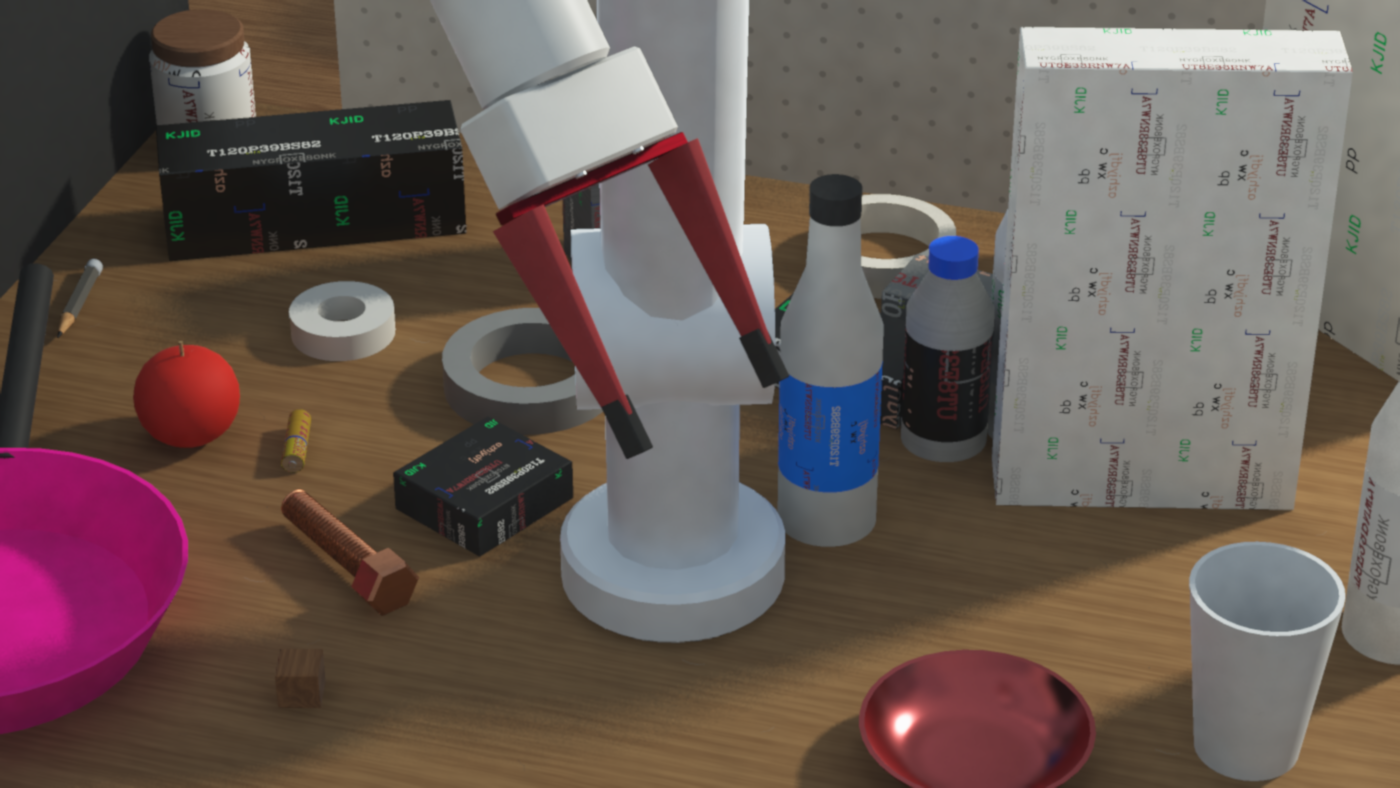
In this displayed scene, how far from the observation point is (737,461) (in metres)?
1.731

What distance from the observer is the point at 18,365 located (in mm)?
1872

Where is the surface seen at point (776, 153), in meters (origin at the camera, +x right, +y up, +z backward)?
(0.064, 0.202, -2.544)

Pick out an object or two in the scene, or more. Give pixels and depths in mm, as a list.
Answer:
- battery [296,441]: 1880 mm
- box [311,180]: 2070 mm

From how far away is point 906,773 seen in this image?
163.0cm

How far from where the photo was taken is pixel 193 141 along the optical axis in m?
2.083

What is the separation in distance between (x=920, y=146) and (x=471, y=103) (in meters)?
0.397

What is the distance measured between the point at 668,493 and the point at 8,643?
388mm

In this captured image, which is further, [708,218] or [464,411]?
[464,411]

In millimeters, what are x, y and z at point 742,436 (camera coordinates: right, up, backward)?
(27, -27, -1909)

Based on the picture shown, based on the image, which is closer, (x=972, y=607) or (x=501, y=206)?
(x=501, y=206)

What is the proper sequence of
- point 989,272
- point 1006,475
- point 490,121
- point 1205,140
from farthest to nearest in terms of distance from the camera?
point 989,272 → point 1006,475 → point 1205,140 → point 490,121

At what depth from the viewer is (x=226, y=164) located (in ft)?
6.747

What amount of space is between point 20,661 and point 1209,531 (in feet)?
2.315

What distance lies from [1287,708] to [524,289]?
2.192 ft

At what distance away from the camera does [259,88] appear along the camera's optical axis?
369.0 cm

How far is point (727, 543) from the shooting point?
5.728 feet

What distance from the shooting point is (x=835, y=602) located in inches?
69.59
